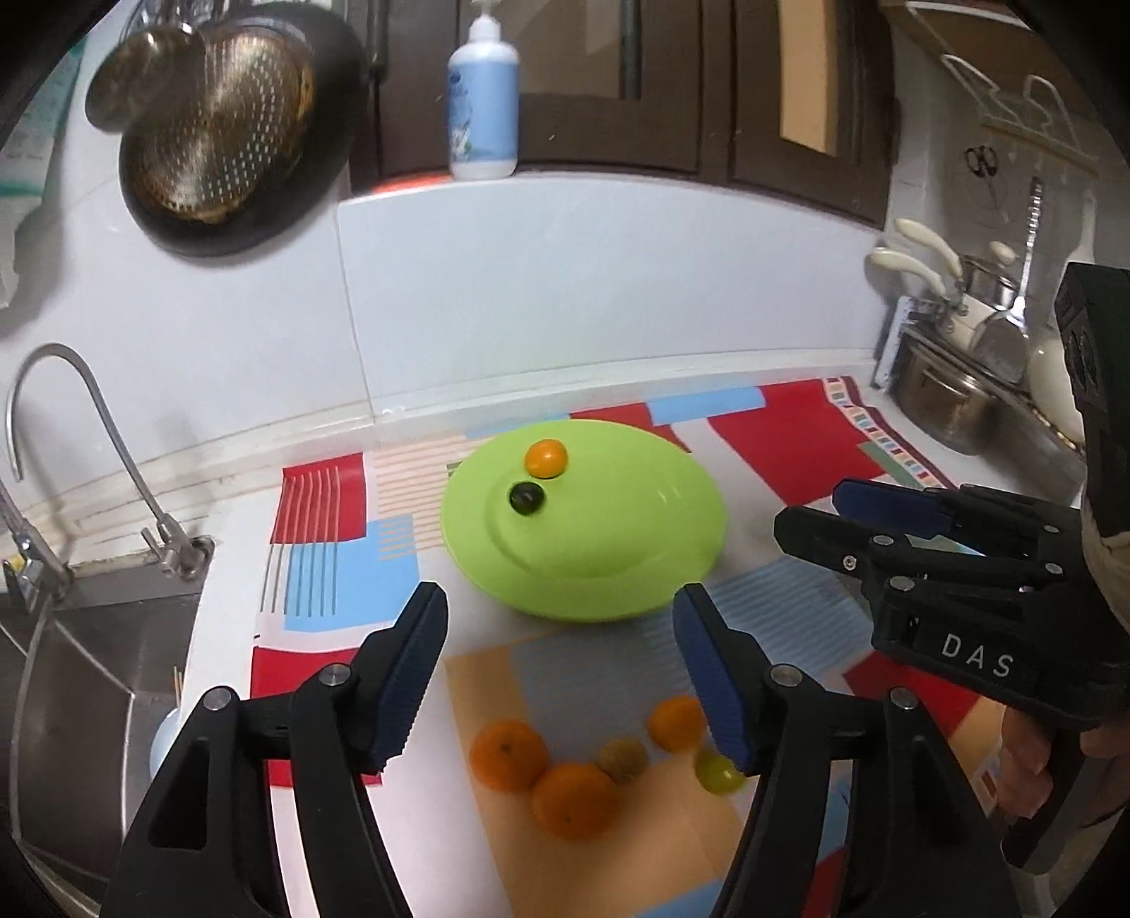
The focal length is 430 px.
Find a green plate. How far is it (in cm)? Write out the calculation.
Pixel: (629, 527)
Endpoints: (441, 520), (725, 520)
Size in pixels = 725 - 441 = 284 px
Actual size ≈ 21.5 cm
Depth = focal length · actual size / size in pixels = 430 · 21.5 / 284 = 32.6 cm
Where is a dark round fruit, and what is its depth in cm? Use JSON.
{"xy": [527, 495], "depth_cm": 32.9}
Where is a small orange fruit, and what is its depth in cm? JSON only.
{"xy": [508, 757], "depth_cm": 17.3}
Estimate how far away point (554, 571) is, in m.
0.297
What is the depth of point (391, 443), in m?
0.390
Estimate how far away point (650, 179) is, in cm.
35.2
